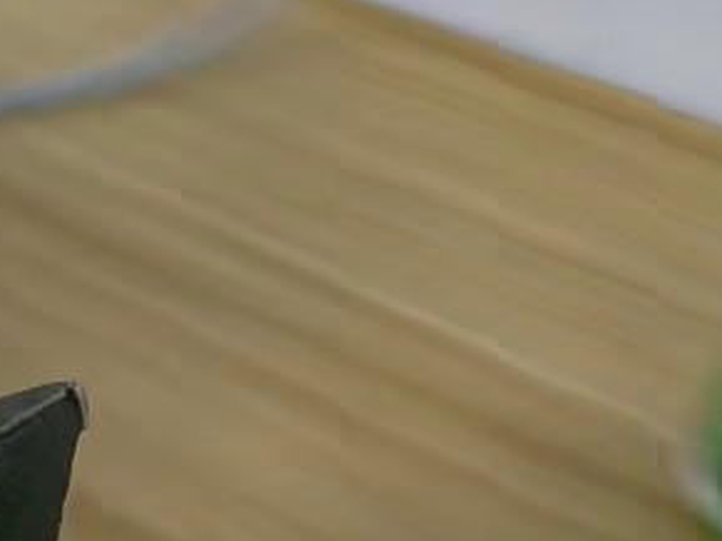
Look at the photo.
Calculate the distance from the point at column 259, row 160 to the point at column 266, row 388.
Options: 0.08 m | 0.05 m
0.08 m
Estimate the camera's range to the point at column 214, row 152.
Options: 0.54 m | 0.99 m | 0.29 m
0.29 m
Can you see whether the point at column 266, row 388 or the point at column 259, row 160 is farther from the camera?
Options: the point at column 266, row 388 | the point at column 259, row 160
the point at column 259, row 160
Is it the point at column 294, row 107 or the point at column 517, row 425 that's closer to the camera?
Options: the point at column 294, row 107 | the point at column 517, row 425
the point at column 517, row 425
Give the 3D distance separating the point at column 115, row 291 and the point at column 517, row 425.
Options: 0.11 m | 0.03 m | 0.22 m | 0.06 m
0.11 m
